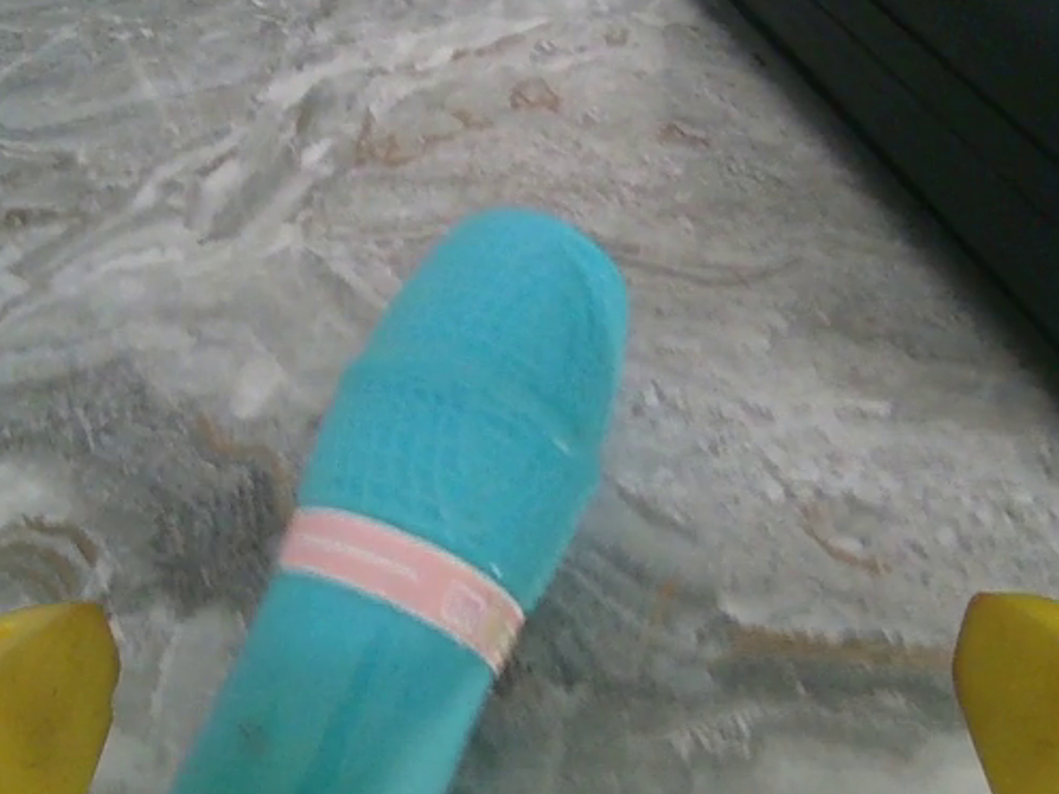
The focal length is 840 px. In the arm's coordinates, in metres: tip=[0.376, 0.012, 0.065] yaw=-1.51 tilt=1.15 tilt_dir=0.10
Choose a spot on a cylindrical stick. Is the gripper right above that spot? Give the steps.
Cylindrical stick: at (445, 502)
Going straight down, the gripper lands at: (559, 755)
Offset right in the picture ~ -0.013 m
Offset up in the picture ~ 0.023 m
Picture right, in the arm's axes = (cos(yaw), sin(yaw)) = (cos(-1.51), sin(-1.51)) = (0.061, -0.998)
Picture up, in the arm's axes = (-sin(yaw), cos(yaw)) = (0.998, 0.061)
Move = offset right * picture right + offset up * picture up = -0.013 * (0.061, -0.998) + 0.023 * (0.998, 0.061) = (0.022, 0.014) m
Goal = tip + move = (0.376, 0.012) + (0.022, 0.014) = (0.398, 0.026) m
Length of the move = sqrt(0.022**2 + 0.014**2) = 0.026 m
Lined up (within 0.02 m)? 0.026 >= 0.02, so no
